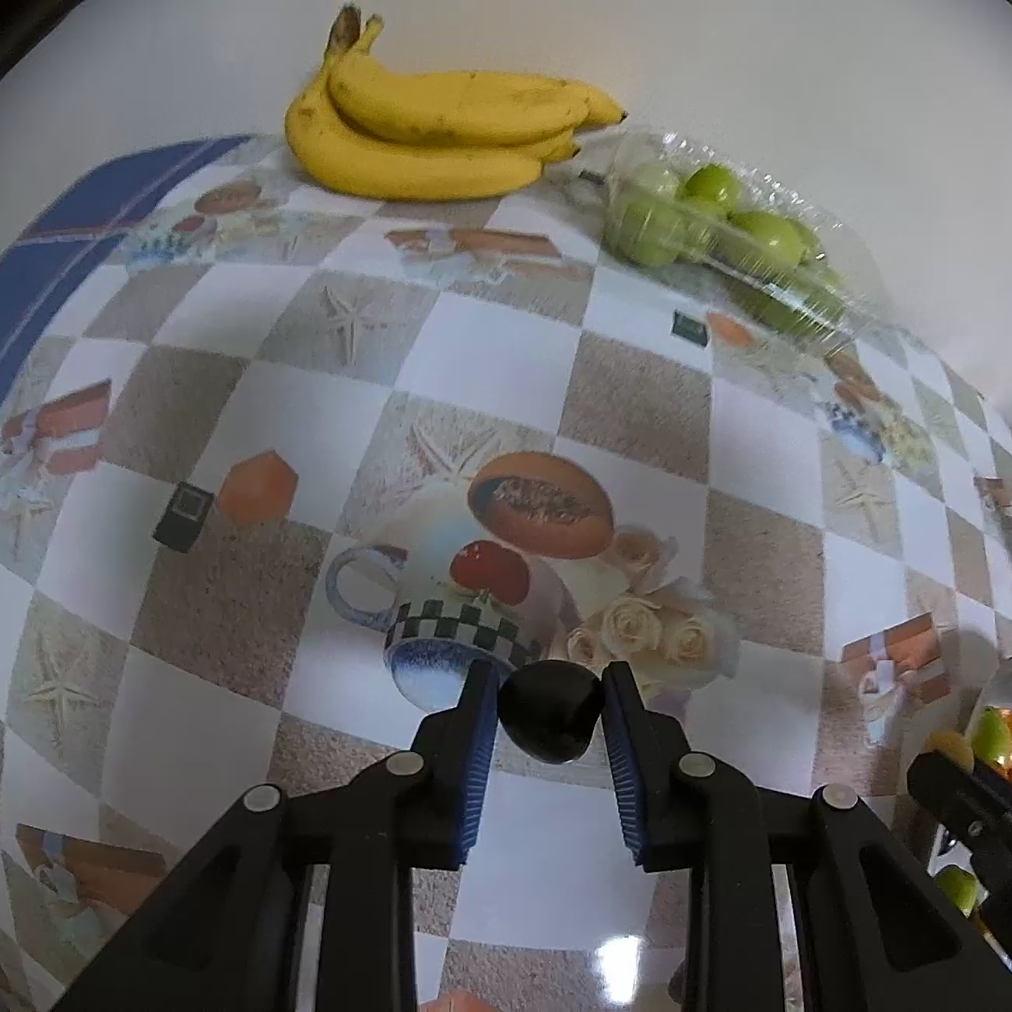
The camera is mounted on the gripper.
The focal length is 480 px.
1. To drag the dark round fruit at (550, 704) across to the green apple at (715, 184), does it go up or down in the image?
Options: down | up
up
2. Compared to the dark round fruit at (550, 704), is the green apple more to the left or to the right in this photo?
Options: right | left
right
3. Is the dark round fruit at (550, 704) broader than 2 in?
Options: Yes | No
No
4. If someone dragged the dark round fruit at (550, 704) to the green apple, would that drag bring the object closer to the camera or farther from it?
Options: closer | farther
farther
